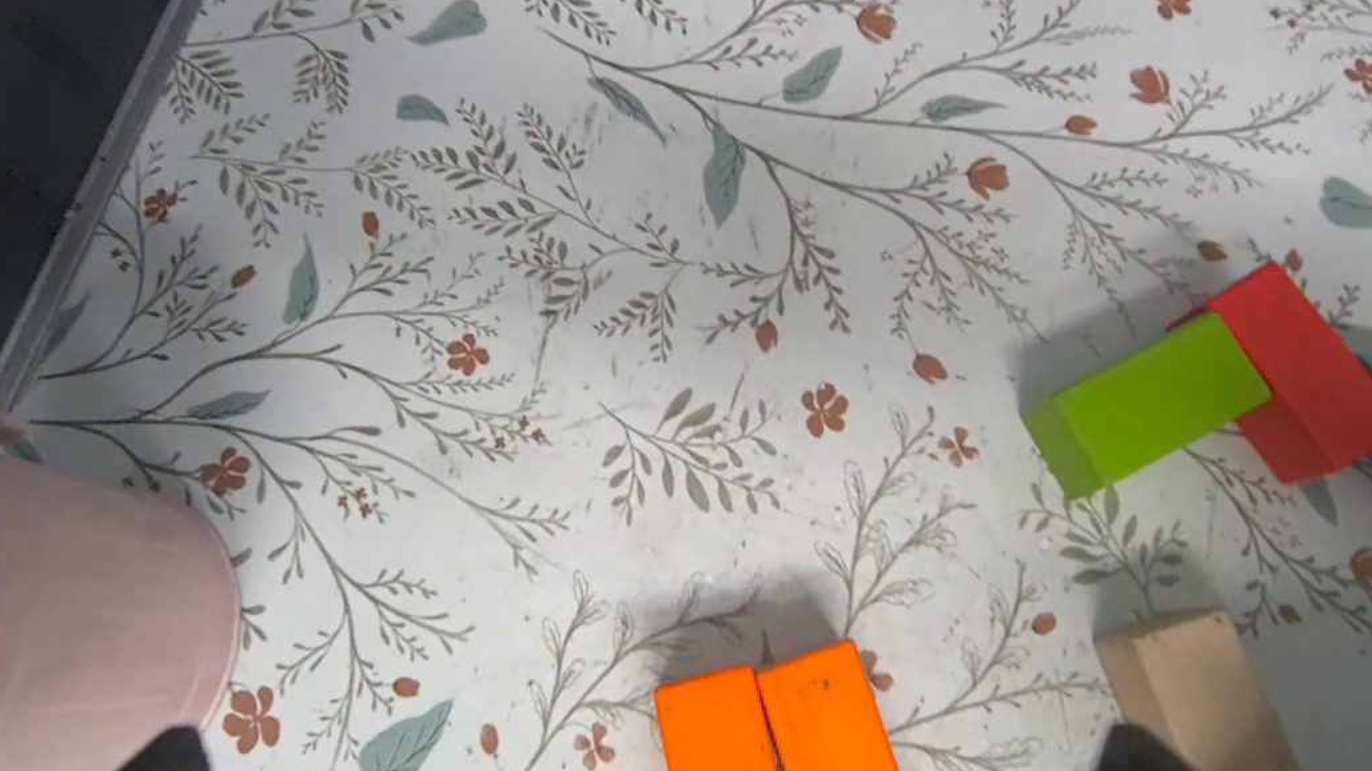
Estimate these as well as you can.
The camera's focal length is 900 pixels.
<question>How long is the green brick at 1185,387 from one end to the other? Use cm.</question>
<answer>Approx. 6.6 cm.</answer>
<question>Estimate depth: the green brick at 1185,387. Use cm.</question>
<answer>Approx. 27.5 cm.</answer>
